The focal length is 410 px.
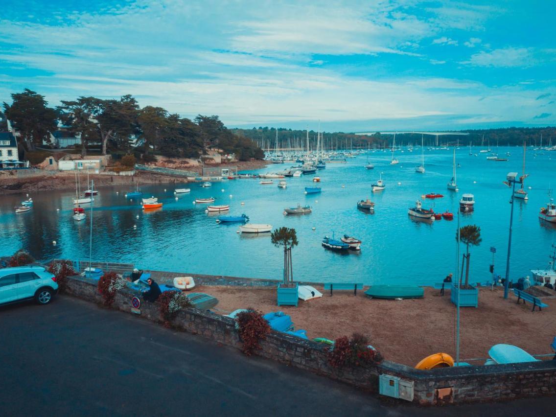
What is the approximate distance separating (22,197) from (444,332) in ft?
228

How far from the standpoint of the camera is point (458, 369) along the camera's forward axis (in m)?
7.49

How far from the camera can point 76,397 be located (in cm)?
761

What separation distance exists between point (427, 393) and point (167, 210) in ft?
179

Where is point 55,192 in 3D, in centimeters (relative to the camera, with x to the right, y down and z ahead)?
(-3861, -274, 7150)

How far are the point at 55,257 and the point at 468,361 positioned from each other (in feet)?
106

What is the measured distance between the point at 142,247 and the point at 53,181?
161 feet

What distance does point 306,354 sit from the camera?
850 cm

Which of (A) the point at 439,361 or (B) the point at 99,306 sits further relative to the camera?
(B) the point at 99,306

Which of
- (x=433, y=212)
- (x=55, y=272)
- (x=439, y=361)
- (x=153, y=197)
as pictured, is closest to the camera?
(x=439, y=361)

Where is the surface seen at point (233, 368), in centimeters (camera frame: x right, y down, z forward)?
(-93, 336, 866)

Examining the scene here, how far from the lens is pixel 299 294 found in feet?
57.2

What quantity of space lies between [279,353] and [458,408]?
3.56 meters

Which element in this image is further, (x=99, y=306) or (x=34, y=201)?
(x=34, y=201)

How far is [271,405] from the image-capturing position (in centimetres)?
735

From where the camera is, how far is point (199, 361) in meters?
8.94

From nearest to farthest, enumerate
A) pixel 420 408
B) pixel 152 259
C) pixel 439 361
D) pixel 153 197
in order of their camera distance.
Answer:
pixel 420 408 → pixel 439 361 → pixel 152 259 → pixel 153 197

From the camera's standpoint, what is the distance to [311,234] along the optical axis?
42812mm

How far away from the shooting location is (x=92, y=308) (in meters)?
12.4

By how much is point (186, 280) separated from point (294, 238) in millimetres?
5739

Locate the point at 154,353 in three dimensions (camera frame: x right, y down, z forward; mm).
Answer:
(-2798, 3289, 9382)

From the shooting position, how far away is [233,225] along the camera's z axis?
160ft

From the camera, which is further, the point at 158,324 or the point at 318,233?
the point at 318,233
